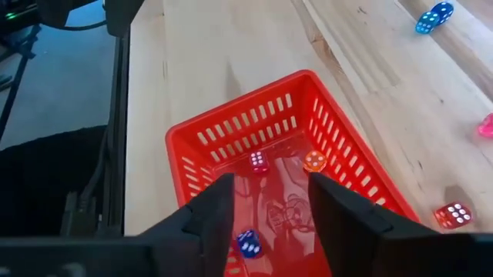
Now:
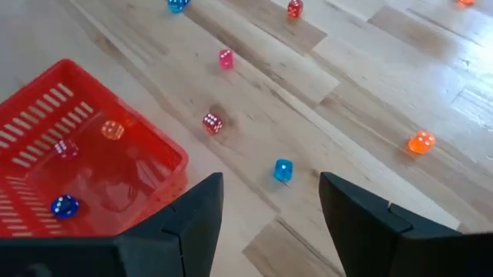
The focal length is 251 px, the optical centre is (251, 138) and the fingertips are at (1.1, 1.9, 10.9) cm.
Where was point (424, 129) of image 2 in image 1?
out of view
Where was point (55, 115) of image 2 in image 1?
[265, 122]
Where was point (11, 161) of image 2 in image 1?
[210, 153]
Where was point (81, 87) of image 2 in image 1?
[304, 103]
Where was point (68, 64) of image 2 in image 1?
[309, 77]
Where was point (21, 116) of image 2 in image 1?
[241, 116]
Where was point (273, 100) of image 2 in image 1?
out of view
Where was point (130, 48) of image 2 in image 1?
[351, 63]
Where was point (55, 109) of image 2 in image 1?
[268, 117]
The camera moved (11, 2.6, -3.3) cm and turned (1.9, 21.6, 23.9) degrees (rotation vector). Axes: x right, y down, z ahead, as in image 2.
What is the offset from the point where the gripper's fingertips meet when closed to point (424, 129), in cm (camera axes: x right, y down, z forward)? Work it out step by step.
Same point in image 1: out of view, so can't triangulate
Estimated depth ~ 22.1 cm
Right of the camera ~ 15.4 cm
Down from the camera ~ -0.8 cm
From the fingertips = (right, down, depth) - fingertips = (15.4, -0.8, 22.1) - (1.1, 1.9, 10.9) = (14.3, -2.7, 11.2) cm
Between the fingers? no
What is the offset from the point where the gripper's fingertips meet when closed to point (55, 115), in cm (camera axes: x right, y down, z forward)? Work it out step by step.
Same point in image 1: (265, 122)
Lens distortion: small
Without the rotation = (265, 122) rotated by (-1.9, -21.6, -23.9) degrees = (164, 145)
Parallax in x = 164 - 55 = 109 px
Pixels from centre = 164 - 251 = -87 px
Depth = (focal length * move right - pixels from centre * move ahead) / parallax = (251 * 11 - (-87) * (-3.3)) / 109 = (2761 - 287.1) / 109 = 2473.9 / 109 = 22.7 cm
Right of the camera ~ -18.0 cm
Down from the camera ~ -2.1 cm
From the fingertips = (right, down, depth) - fingertips = (-18.0, -2.1, 22.7) - (1.1, 1.9, 10.9) = (-19.1, -4.0, 11.8) cm
Between the fingers? no
